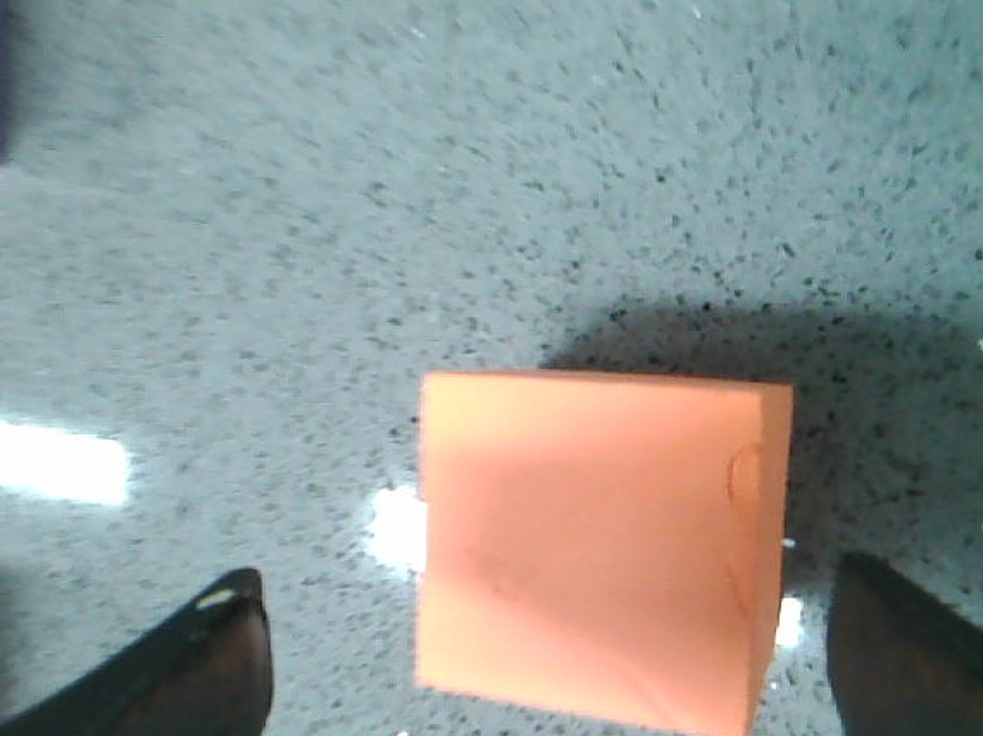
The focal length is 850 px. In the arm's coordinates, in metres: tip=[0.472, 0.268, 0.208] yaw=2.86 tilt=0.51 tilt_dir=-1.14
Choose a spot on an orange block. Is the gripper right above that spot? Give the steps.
Orange block: pixel (604, 578)
Spot straight below the gripper: (628, 583)
Error right in the image ~ -0.004 m
Error up in the image ~ 0.001 m
Image right, in the arm's axes = (cos(yaw), sin(yaw)) = (cos(2.86), sin(2.86)) = (-0.961, 0.278)
Image up, in the arm's axes = (-sin(yaw), cos(yaw)) = (-0.278, -0.961)
Move = error right * image right + error up * image up = -0.004 * (-0.961, 0.278) + 0.001 * (-0.278, -0.961) = (0.004, -0.002) m
New position = tip + move = (0.472, 0.268) + (0.004, -0.002) = (0.476, 0.266) m
Distance to move = sqrt(0.004**2 + (-0.002)**2) = 0.004 m
Lined up (within 0.02 m)? 0.004 < 0.02, so yes
